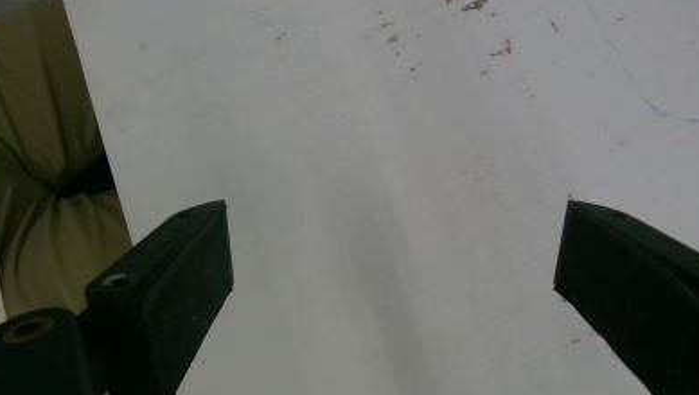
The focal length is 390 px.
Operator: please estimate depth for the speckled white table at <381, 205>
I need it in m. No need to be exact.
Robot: 0.22 m
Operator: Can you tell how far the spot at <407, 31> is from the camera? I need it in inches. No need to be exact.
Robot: 9 in
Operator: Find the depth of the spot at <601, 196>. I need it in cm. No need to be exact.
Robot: 21 cm
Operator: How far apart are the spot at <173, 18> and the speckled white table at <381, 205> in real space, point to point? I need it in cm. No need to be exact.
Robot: 18 cm
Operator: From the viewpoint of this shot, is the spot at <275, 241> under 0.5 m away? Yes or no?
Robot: yes
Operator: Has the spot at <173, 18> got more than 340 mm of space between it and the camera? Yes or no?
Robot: no
